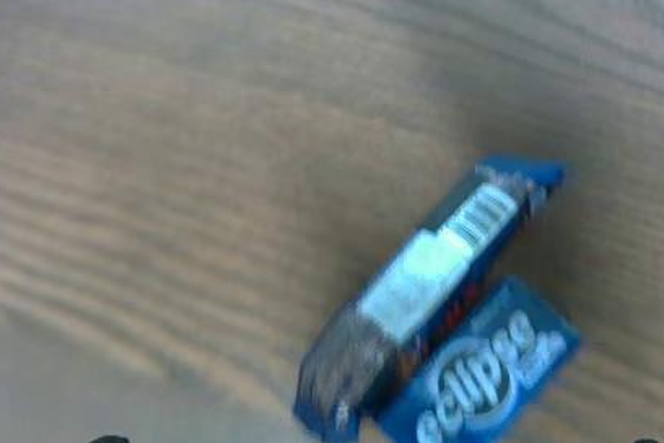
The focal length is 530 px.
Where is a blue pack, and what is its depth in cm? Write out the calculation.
Location: (489, 370)
Edge pixels: (440, 348), (516, 416)
Size in the image = √((516 - 440)² + (416 - 348)²) = 102 px
Physical size ≈ 3.6 cm
Depth = focal length · physical size / size in the image = 530 · 3.6 / 102 = 18.7 cm
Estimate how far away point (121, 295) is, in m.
0.229
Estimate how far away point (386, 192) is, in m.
0.238
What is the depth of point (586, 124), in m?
0.244
